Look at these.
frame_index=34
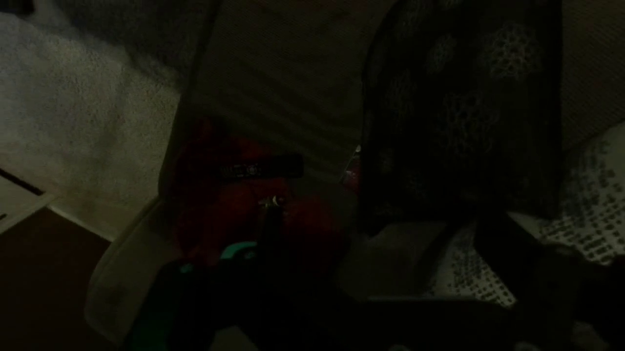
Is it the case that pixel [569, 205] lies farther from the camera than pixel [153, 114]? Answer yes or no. No
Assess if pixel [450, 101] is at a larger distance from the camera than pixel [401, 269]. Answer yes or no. No
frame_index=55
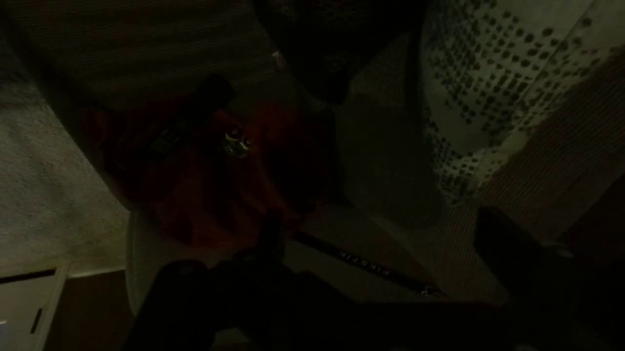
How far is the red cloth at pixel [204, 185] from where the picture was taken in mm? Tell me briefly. 770 millimeters from the camera.
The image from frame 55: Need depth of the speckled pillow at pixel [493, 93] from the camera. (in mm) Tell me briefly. Looks like 235 millimeters.
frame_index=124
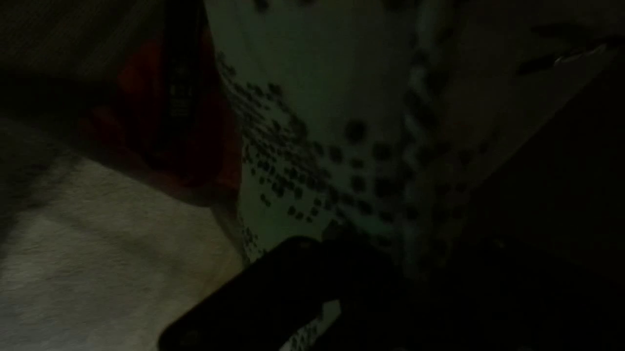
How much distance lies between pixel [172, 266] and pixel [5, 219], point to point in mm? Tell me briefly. It's about 564 millimeters.
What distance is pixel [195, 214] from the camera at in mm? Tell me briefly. 1338 millimeters from the camera.
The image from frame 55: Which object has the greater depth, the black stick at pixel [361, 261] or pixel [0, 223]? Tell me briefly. Pixel [0, 223] is further.
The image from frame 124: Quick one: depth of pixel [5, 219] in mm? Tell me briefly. Somewhere near 1013 millimeters.
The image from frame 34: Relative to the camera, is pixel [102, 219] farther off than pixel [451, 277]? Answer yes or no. Yes
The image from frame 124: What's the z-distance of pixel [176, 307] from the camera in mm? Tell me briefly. 1559 millimeters.
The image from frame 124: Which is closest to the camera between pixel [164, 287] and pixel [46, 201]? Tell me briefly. Pixel [46, 201] is closest.
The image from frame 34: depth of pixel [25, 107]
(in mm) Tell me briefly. Approximately 1515 millimeters.
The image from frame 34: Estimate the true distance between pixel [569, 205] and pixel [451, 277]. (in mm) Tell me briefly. Looks like 148 millimeters.
